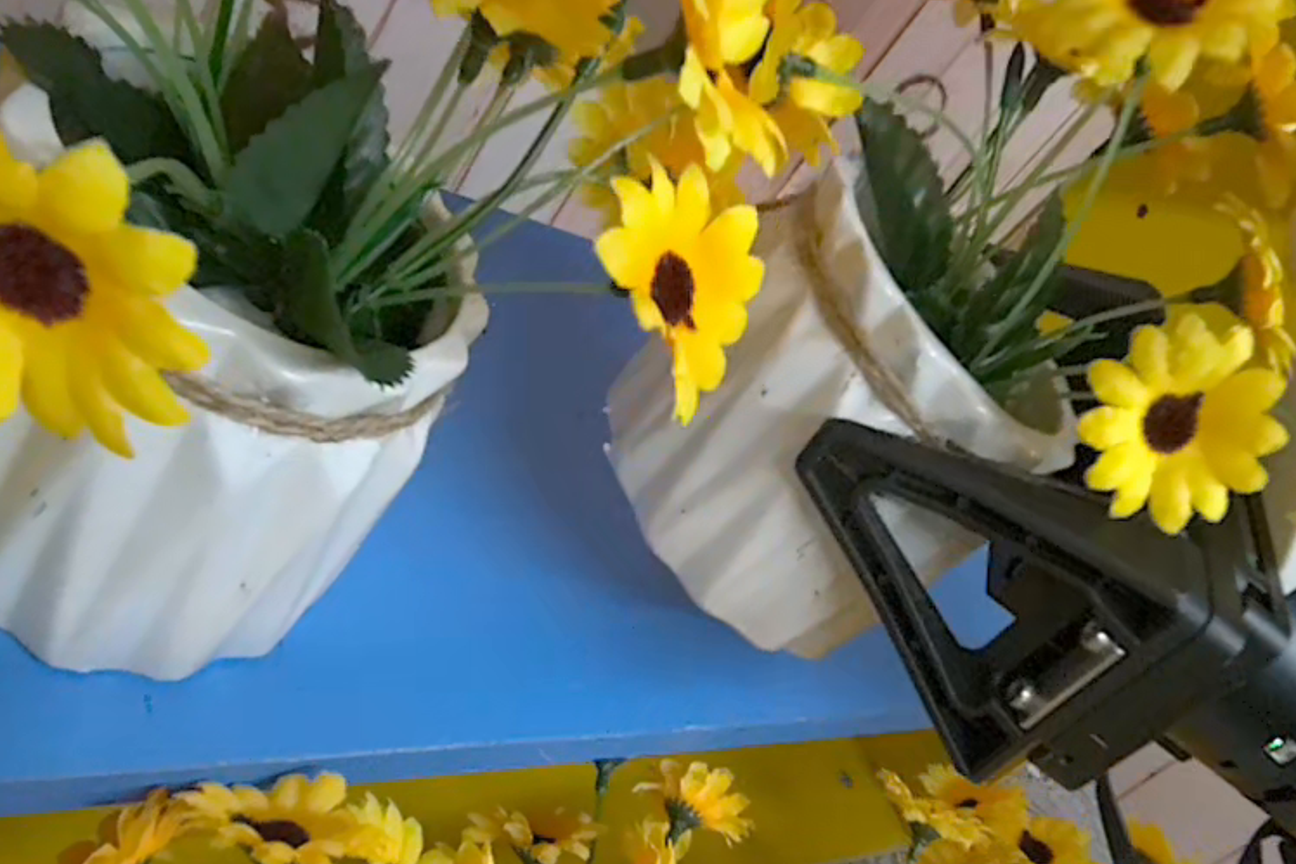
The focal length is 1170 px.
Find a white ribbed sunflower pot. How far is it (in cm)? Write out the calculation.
Position in the image: (834, 350)
Edges: (666, 561), (928, 325)
Span in pixels = sqrt((928 - 666)**2 + (561 - 325)**2) = 353 px
Physical span ~ 8.2 cm
Distance from the camera = focal length * physical span / span in pixels = 1170 * 8.2 / 353 = 27.2 cm
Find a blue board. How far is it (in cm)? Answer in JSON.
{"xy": [511, 638], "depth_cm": 29.0}
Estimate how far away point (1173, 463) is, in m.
0.22
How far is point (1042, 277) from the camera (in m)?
0.26
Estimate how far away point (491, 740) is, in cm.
26.8
